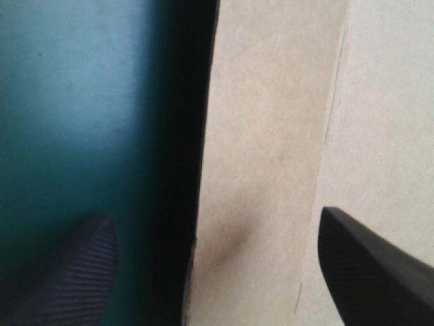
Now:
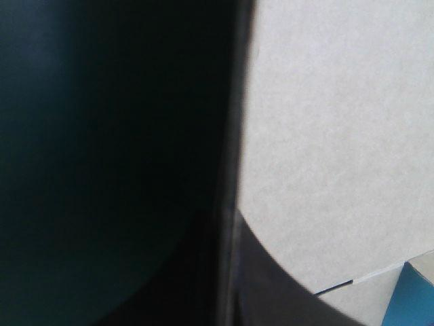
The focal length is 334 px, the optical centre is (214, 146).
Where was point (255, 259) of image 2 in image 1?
on the gripper
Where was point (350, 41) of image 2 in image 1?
[390, 102]
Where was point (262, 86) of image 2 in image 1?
[336, 135]
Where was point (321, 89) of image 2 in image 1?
[373, 137]
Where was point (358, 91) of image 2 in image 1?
[397, 138]
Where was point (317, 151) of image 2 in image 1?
[371, 185]
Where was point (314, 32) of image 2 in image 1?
[367, 97]
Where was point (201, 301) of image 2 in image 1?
on the gripper
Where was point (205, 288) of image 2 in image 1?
on the gripper
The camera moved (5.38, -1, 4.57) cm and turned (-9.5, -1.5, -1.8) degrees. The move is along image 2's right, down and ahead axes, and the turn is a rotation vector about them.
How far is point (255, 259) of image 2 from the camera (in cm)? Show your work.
Same point in image 1: it moves with the camera, so can't triangulate
Estimated depth ≈ 8.3 cm
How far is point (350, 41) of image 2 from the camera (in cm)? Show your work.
Same point in image 1: (390, 102)
Lens distortion: small
With the camera's turn undone = (390, 102) rotated by (9.5, 1.5, 1.8) degrees = (410, 49)
Shift in x = 410 - 350 = 60 px
Pixels from centre = 410 - 214 = 196 px
Depth = (focal length × move right - pixels from centre × move ahead) / shift = (334 × 5.38 - 196 × 4.57) / 60 = (1796.92 - 895.72) / 60 = 901.2 / 60 = 15.0 cm
